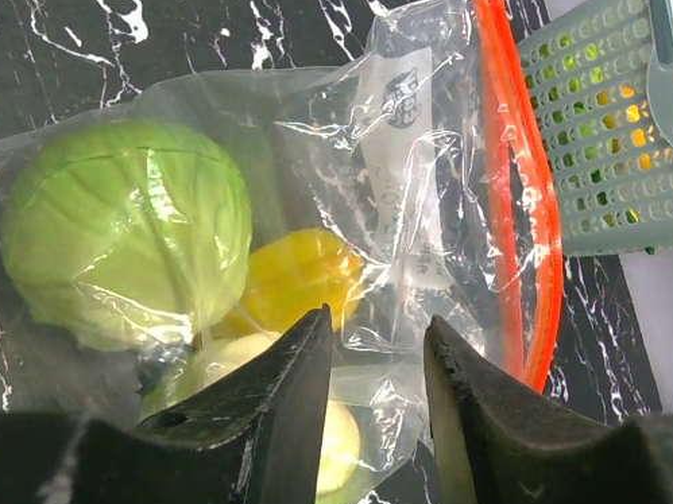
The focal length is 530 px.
If every pixel's y were replaced by height minus y, which side would the basket at (x=629, y=76) land on, right or left?
Right.
Would a gripper nudging the basket at (x=629, y=76) straight to the image's closest side edge push it right or left?
Right.
